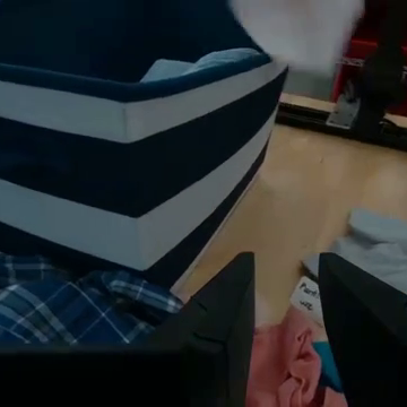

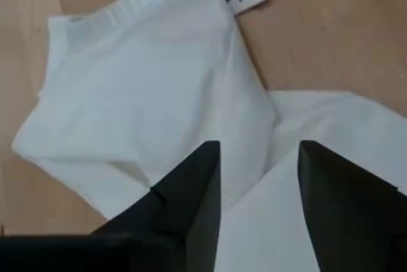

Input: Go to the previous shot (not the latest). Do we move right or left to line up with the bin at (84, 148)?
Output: left
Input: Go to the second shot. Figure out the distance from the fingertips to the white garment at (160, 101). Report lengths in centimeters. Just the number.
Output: 12.4
